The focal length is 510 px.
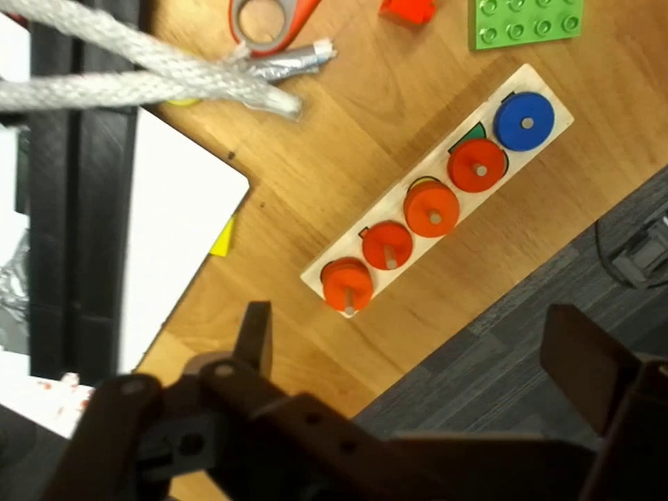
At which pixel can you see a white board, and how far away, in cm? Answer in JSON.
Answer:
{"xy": [183, 181], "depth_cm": 35.0}

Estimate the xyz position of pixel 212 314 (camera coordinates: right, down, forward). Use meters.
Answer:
(-0.101, 0.053, 0.419)

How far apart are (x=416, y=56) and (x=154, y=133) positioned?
0.595ft

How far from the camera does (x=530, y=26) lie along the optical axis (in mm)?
316

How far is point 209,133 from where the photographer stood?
0.360m

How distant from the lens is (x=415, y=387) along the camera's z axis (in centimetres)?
153.0

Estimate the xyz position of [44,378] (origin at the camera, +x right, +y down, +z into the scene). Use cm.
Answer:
(-23.3, 10.3, 40.2)

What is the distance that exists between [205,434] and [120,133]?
10.57 inches

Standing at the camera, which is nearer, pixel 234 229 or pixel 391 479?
pixel 391 479

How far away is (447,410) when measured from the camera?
1.564 metres

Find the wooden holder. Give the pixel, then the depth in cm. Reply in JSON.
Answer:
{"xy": [381, 210], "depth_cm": 37.3}

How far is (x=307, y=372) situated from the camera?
1.454 feet

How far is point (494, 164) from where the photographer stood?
354mm

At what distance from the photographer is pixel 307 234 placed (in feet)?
1.281

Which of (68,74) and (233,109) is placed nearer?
(68,74)

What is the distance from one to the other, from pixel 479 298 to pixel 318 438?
0.346m

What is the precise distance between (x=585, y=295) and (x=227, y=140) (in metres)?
1.314

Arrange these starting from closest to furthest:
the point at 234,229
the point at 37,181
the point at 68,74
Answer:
the point at 68,74 → the point at 37,181 → the point at 234,229

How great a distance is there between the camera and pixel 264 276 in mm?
406
